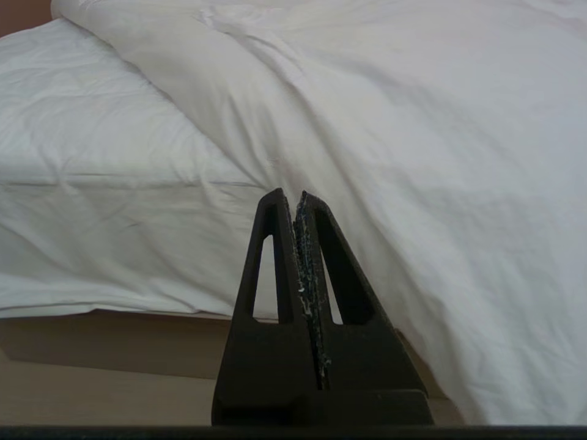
How far is the surface at x=129, y=227 from me, looking through this camera? Answer: Somewhere near 508mm.
Please report the distance between the lens and the surface at x=4, y=175. Answer: It's 484mm away.
What depth would a depth sensor at the camera report for the surface at x=364, y=208? Answer: It's roughly 387mm from the lens.
the surface at x=309, y=74 further than 200mm from cam Answer: yes
Please determine how far apart the surface at x=202, y=404 and the surface at x=112, y=105 are. Answer: I'd say 583mm.
Could you tell me how far apart the surface at x=132, y=46 and the surface at x=364, y=208 really are? Answer: Roughly 523mm in a straight line.
Say how far the surface at x=309, y=74 is from the surface at x=129, y=227. Answer: My estimate is 296mm.
